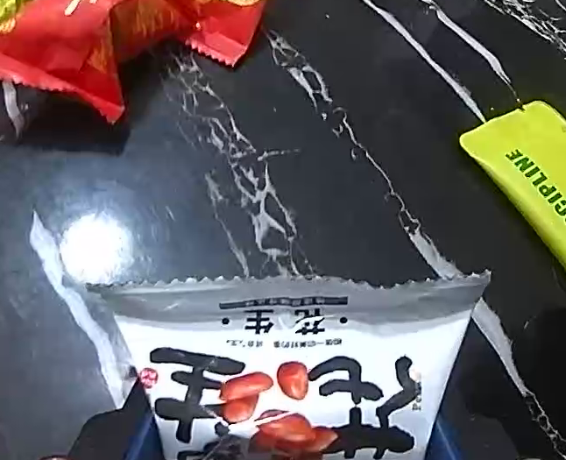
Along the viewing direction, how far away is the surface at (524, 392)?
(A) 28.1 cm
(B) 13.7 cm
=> B
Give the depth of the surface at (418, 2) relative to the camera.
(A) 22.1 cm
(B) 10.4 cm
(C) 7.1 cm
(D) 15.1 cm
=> A
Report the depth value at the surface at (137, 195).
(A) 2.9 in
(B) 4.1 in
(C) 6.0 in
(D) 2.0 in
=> C
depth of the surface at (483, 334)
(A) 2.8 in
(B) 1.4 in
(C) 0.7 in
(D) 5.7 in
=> D
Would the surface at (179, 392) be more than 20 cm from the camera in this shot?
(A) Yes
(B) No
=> B
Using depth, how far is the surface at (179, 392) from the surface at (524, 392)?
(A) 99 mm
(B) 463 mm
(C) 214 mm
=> A
